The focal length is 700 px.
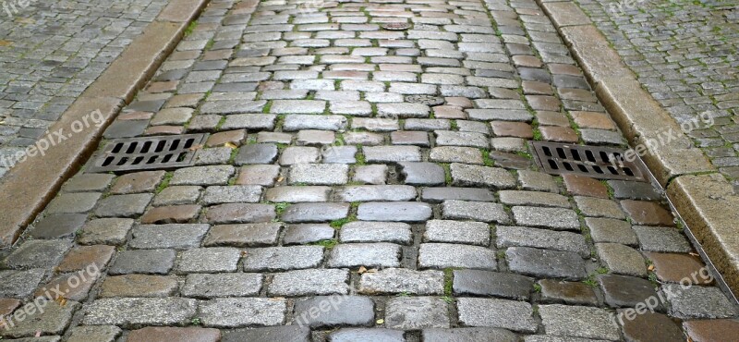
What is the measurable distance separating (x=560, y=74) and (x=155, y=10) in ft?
12.9

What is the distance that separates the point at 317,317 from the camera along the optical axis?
2906mm

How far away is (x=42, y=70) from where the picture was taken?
5.42 m

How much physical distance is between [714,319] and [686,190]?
0.99 metres

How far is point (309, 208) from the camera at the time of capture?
3.72 m

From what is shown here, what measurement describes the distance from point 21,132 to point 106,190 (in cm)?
94

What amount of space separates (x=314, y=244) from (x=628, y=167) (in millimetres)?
2065

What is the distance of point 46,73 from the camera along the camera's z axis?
5.37 meters

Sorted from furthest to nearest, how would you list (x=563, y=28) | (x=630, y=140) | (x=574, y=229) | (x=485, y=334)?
1. (x=563, y=28)
2. (x=630, y=140)
3. (x=574, y=229)
4. (x=485, y=334)

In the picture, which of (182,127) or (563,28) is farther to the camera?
(563,28)

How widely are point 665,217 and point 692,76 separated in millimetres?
1936

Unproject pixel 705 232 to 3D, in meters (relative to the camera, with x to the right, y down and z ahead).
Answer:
(1.68, 0.31, 3.53)

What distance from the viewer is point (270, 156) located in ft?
14.0

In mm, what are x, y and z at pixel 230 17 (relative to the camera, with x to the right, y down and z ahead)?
(-1406, -1556, 7121)

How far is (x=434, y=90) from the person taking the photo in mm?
5273

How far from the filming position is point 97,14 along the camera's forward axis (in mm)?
6773

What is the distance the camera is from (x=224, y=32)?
662 centimetres

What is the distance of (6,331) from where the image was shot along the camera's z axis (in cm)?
289

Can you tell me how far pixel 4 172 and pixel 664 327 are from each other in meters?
3.56

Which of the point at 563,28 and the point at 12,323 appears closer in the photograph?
the point at 12,323

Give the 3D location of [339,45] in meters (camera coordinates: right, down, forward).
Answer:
(-0.26, -1.10, 6.18)

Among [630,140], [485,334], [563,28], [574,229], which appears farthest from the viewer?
[563,28]
